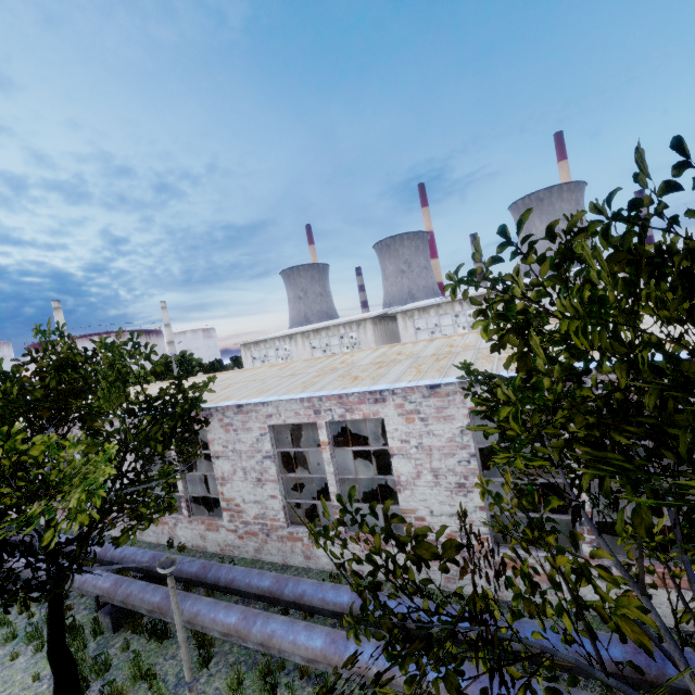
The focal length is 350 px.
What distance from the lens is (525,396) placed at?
224cm

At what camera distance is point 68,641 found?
28.3 ft

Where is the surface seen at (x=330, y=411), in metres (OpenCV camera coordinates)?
(-0.45, 1.69, 9.23)

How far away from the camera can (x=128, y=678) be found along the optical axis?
281 inches

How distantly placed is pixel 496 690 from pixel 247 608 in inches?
188

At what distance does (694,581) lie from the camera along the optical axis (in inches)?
132

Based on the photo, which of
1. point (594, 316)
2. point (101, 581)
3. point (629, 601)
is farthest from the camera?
point (101, 581)

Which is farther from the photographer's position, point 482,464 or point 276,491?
point 482,464

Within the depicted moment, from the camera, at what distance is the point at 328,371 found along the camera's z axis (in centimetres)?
1197

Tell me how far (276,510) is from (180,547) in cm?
469

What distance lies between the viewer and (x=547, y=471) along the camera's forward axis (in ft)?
15.1

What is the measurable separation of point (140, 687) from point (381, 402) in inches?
307

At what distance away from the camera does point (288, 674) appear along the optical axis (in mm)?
6895

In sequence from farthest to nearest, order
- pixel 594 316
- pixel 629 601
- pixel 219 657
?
pixel 219 657 > pixel 629 601 > pixel 594 316

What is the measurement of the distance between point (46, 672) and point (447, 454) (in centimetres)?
1057

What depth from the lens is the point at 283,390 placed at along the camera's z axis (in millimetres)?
10711

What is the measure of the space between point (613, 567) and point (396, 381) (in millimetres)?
5546

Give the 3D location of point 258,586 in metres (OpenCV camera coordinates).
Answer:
(-2.01, 5.43, 7.88)

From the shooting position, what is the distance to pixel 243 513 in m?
11.0

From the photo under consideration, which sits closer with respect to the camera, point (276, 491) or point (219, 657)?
point (219, 657)

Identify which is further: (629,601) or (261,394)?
(261,394)

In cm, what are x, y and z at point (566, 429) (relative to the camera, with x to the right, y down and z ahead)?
(131, 49, 209)

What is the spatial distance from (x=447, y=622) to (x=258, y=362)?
1601 inches
